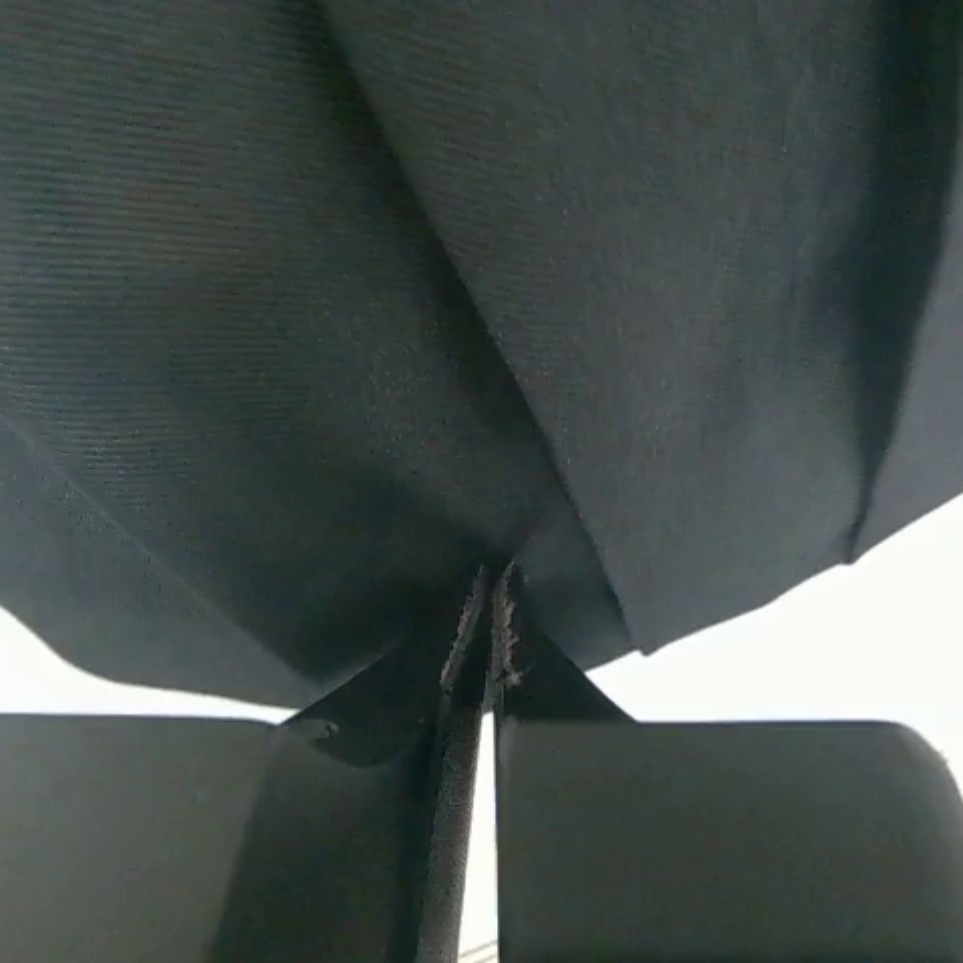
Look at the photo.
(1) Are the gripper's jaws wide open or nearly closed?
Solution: Nearly closed
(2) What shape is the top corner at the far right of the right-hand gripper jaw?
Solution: It is a rounded corner.
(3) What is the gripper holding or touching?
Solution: Dark fabric
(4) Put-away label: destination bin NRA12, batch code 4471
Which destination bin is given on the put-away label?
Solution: NRA12
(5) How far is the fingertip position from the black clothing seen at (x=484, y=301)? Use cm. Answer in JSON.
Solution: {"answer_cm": 6.2}
